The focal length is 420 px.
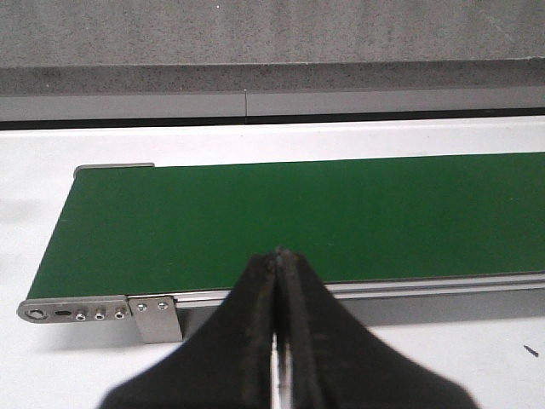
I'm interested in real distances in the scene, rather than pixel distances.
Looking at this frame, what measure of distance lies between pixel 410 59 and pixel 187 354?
1.801ft

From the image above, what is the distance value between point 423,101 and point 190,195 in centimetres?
38.1

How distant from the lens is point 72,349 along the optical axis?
35.7cm

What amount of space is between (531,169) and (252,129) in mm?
340

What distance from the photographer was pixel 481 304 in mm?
392

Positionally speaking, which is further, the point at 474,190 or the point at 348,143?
the point at 348,143

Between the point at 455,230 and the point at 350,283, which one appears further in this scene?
the point at 455,230

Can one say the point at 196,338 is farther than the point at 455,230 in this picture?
No

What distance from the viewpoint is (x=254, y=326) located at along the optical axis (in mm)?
77

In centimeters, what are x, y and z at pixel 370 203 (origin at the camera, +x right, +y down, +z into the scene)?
(9.1, 1.6, 39.2)

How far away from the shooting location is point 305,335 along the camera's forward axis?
0.073 metres

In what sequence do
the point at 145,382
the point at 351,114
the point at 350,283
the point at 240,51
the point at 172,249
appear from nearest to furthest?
the point at 145,382
the point at 350,283
the point at 172,249
the point at 240,51
the point at 351,114

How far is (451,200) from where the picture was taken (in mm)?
395

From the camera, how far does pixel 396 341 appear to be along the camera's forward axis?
36.7 centimetres

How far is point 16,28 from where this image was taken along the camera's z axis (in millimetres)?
594

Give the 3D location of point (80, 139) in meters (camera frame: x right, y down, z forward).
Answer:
(-0.260, -0.063, 0.568)

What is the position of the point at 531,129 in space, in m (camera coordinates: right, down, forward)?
(0.366, -0.079, 0.596)

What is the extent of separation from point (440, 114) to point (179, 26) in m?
0.403

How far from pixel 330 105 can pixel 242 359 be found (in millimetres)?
555

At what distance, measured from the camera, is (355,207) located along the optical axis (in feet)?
1.273

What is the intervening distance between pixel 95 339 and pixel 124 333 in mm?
24

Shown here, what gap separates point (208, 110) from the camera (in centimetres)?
59.0

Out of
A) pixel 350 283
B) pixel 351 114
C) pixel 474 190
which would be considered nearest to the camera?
pixel 350 283
